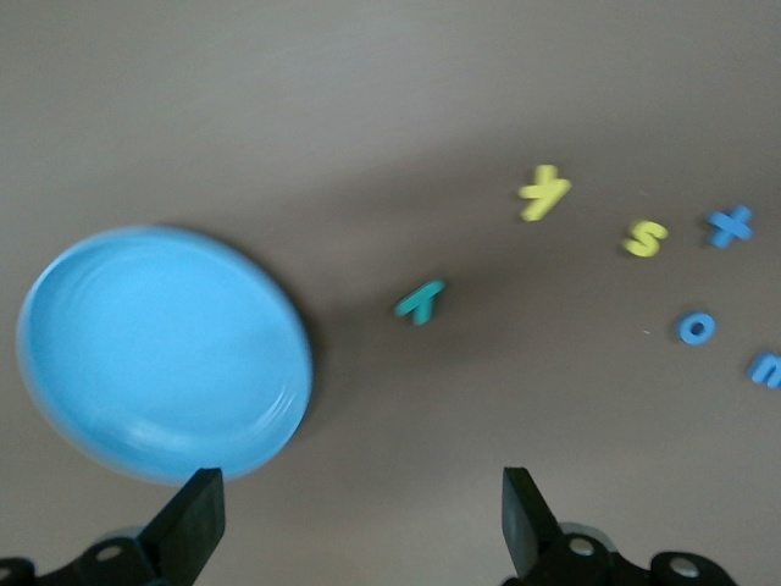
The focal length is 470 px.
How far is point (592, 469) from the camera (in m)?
0.396
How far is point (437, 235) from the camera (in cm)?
32.5
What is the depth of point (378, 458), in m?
0.389
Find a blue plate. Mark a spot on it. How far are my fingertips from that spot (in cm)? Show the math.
Where the fingertips would meet: pixel (364, 477), depth ≈ 16.4 cm
Blue plate: pixel (160, 348), depth ≈ 34.5 cm
Forward = object depth − fingertip depth = 34.5 − 16.4 = 18.1 cm
Right of the fingertips ≈ -16.1 cm
Down from the fingertips ≈ -2.6 cm
Distance = √(forward² + right² + down²) = √(18.1² + (-16.1)² + (-2.6)²) = 24.4 cm
